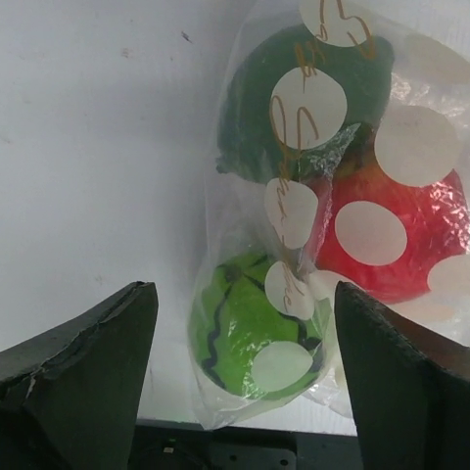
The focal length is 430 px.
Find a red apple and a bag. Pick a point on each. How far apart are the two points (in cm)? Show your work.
Red apple: at (430, 206), depth ≈ 16.6 cm
Bag: at (416, 181), depth ≈ 16.4 cm
Difference across the image ≈ 1.1 cm
Depth difference = 16.6 − 16.4 = 0.2 cm
Total distance = √(difference across the image² + depth difference²) = √(1.1² + 0.2²) = 1.1 cm
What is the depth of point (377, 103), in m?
0.157
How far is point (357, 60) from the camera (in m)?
0.155
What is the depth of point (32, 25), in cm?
23.8
